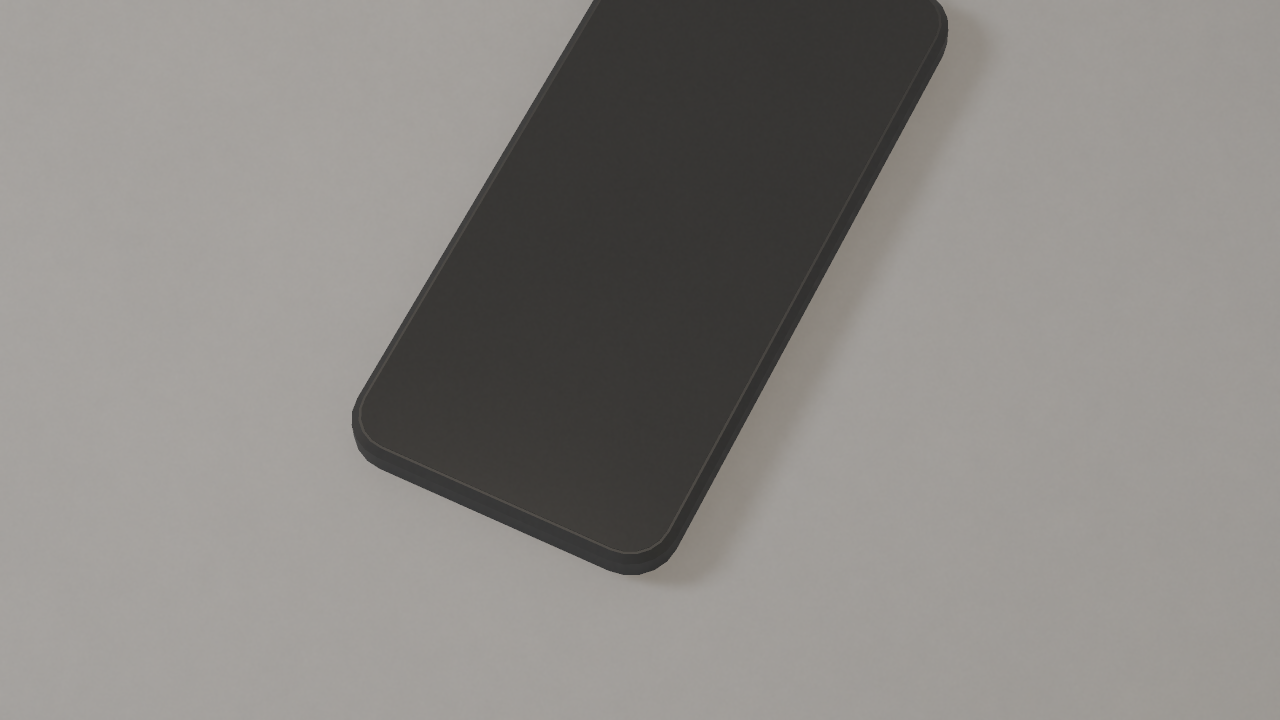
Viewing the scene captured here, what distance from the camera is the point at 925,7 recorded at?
79.9cm

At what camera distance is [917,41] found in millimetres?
795

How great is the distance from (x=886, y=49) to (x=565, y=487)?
0.393ft

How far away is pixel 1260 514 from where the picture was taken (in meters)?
0.752

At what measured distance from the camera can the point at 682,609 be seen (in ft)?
2.444

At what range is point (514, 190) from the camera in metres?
0.780

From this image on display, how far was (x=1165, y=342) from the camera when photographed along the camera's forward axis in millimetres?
770

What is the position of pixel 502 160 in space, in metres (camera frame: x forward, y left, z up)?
(0.784, 0.028, 0.041)

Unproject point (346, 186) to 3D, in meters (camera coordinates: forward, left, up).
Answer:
(0.791, 0.061, 0.036)

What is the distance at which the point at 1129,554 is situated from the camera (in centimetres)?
74.8

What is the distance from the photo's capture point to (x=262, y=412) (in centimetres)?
76.7

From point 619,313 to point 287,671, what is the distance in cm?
9.8

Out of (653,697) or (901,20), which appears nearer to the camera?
(653,697)

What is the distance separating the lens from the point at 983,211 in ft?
2.576

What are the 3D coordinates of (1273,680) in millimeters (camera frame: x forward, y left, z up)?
(735, -122, -62)

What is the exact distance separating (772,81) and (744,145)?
16 millimetres

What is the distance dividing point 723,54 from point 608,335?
7.0cm

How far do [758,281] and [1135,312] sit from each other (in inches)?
3.02

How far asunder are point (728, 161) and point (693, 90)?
0.019 m
